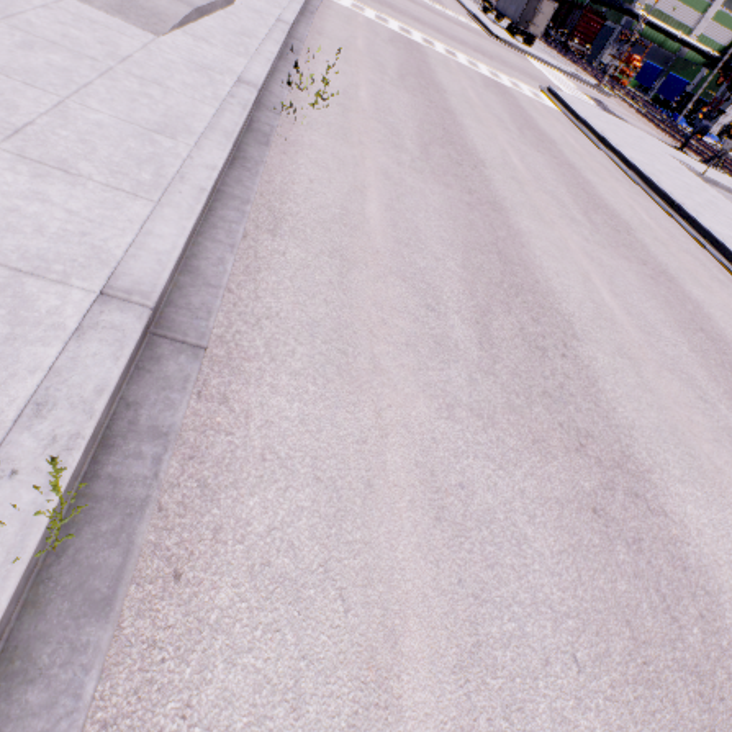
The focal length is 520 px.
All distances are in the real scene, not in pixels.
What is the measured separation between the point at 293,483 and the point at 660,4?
78.9 meters

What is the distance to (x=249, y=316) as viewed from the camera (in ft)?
13.8

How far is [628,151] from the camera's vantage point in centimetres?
1864

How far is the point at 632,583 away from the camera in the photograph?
3.78 metres

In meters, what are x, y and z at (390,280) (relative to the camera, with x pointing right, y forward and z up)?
(0.26, 5.53, 0.91)

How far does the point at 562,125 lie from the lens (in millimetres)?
18921

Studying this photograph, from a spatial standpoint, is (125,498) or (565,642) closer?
(125,498)

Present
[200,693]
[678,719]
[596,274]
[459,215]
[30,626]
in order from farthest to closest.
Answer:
[596,274] > [459,215] > [678,719] > [200,693] > [30,626]

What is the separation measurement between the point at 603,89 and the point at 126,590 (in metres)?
47.4

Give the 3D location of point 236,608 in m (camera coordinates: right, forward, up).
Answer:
(-0.63, 2.59, -1.17)

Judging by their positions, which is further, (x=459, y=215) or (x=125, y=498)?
(x=459, y=215)

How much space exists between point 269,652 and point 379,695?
0.57 meters

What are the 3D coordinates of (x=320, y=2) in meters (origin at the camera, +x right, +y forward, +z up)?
(-1.55, 17.22, 12.29)

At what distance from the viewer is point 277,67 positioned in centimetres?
945

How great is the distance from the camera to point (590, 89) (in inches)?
1510

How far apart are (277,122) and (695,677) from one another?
7.59 m

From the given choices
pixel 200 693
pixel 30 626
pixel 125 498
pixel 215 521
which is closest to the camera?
pixel 30 626

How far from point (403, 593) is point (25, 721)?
1.80 m

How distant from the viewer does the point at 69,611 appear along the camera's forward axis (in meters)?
2.24

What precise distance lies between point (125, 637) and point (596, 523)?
10.9ft

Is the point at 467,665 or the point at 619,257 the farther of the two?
the point at 619,257

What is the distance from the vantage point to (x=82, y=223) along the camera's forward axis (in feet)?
12.4

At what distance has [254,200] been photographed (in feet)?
18.4
